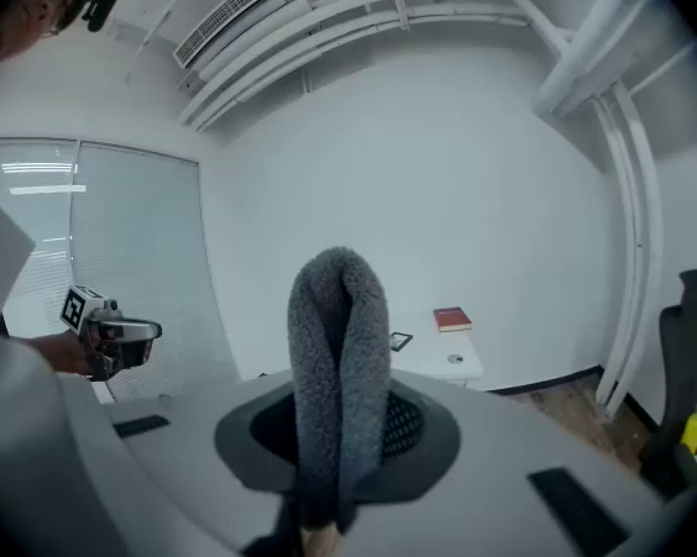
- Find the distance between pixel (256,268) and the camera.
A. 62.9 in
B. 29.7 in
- A
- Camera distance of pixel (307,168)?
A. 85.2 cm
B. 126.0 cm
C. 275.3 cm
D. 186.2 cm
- B
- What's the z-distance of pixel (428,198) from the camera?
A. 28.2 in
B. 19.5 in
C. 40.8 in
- C
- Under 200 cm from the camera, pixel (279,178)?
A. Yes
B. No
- A
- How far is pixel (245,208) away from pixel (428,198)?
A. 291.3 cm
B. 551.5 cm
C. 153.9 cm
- C
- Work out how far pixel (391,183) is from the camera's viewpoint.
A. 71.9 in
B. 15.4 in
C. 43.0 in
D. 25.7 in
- C
